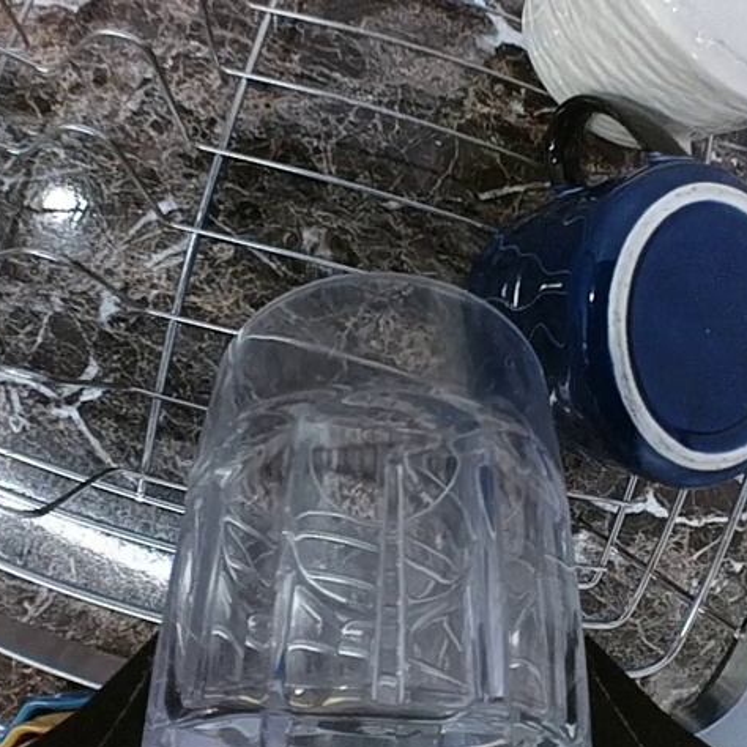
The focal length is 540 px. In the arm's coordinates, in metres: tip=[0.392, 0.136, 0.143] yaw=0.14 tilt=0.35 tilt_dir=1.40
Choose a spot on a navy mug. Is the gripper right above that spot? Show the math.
Navy mug: pixel (654, 284)
Spot straight below the gripper: (336, 470)
Offset right in the picture ≈ 0.065 m
Offset up in the picture ≈ 0.071 m
Picture right, in the arm's axes = (cos(yaw), sin(yaw)) = (cos(0.14), sin(0.14)) = (0.990, 0.140)
Picture up, in the arm's axes = (-sin(yaw), cos(yaw)) = (-0.140, 0.990)
Move = offset right × picture right + offset up × picture up = 0.065 × (0.990, 0.140) + 0.071 × (-0.140, 0.990) = (0.054, 0.079) m
New position = tip + move = (0.392, 0.136) + (0.054, 0.079) = (0.446, 0.215) m
Distance to move = √(0.054² + 0.079²) = 0.096 m
Lined up (within 0.02 m)? 0.096 ≥ 0.02, so no
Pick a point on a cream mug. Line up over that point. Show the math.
Cream mug: pixel (720, 66)
Spot straight below the gripper: (336, 470)
Offset right in the picture ≈ 0.096 m
Offset up in the picture ≈ 0.132 m
Picture right, in the arm's axes = (cos(yaw), sin(yaw)) = (cos(0.14), sin(0.14)) = (0.990, 0.140)
Picture up, in the arm's axes = (-sin(yaw), cos(yaw)) = (-0.140, 0.990)
Move = offset right × picture right + offset up × picture up = 0.096 × (0.990, 0.140) + 0.132 × (-0.140, 0.990) = (0.077, 0.144) m
New position = tip + move = (0.392, 0.136) + (0.077, 0.144) = (0.469, 0.280) m
Distance to move = √(0.077² + 0.144²) = 0.163 m
Lined up before the move (within 0.02 m)? 0.163 ≥ 0.02, so no
